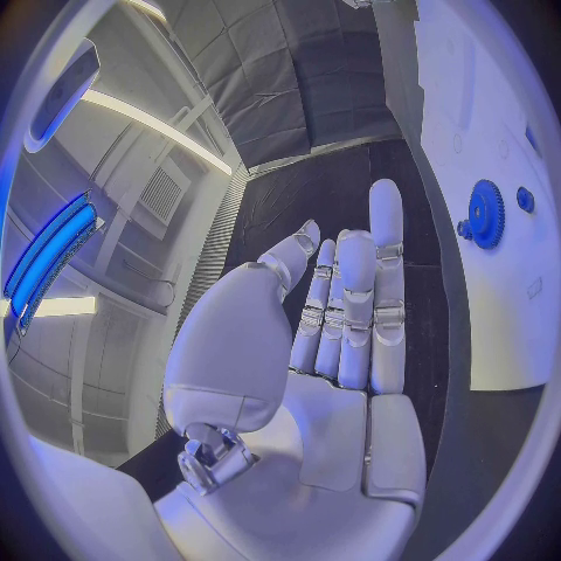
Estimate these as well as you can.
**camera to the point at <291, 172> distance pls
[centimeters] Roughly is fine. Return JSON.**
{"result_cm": 116}

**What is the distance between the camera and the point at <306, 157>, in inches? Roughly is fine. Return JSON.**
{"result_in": 45}

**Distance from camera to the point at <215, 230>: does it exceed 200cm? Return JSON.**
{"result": false}

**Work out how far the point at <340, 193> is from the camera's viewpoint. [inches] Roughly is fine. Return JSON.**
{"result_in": 34}

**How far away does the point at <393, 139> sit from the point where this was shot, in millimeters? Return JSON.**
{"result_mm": 804}

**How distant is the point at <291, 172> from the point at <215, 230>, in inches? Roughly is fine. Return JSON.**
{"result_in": 31}

